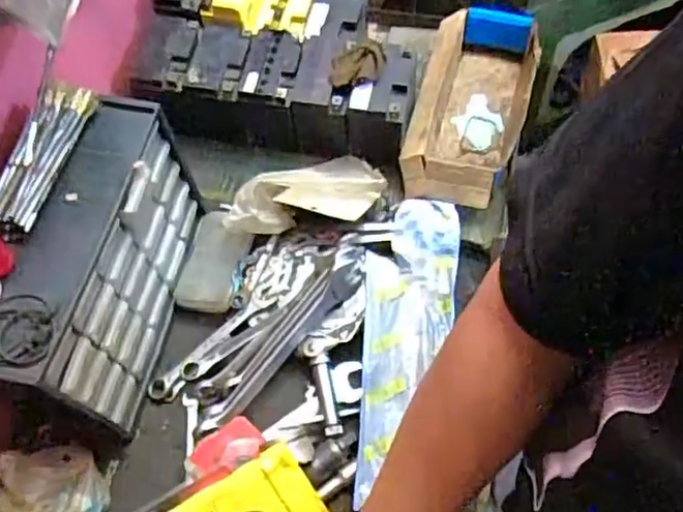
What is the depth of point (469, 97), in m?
0.848
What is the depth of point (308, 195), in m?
0.769
